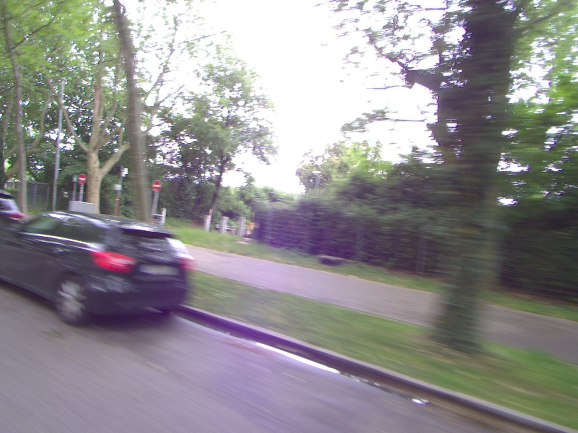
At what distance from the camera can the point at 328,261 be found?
1399 cm

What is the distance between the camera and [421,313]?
26.1 ft

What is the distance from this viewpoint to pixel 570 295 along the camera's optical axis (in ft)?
39.5

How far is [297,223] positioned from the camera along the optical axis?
16.8 m

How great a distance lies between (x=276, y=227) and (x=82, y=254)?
1322 cm

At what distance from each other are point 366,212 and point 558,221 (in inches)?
287

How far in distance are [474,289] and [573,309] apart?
8.01 meters

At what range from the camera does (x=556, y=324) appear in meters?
8.47

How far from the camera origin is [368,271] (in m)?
13.5

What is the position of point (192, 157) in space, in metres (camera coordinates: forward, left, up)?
(30.99, 8.46, 4.99)

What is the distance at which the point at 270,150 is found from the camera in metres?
29.2

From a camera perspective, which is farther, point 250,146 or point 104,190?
point 250,146

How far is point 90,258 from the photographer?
447 cm

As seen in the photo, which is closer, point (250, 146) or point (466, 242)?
point (466, 242)

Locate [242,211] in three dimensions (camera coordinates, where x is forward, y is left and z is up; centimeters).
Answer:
(3644, 478, 42)

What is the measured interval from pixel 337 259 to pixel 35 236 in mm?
10490

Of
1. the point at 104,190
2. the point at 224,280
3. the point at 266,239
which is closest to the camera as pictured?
the point at 224,280

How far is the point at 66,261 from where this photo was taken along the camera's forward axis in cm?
451

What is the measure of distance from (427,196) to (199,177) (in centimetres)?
2198

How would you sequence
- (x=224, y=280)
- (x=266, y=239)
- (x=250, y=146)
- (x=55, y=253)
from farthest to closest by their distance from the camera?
(x=250, y=146) > (x=266, y=239) > (x=224, y=280) > (x=55, y=253)

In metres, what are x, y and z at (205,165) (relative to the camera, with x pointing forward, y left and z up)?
(33.02, 7.79, 4.57)

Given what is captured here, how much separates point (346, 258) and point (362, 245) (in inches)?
46.3

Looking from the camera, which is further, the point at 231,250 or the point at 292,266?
the point at 231,250
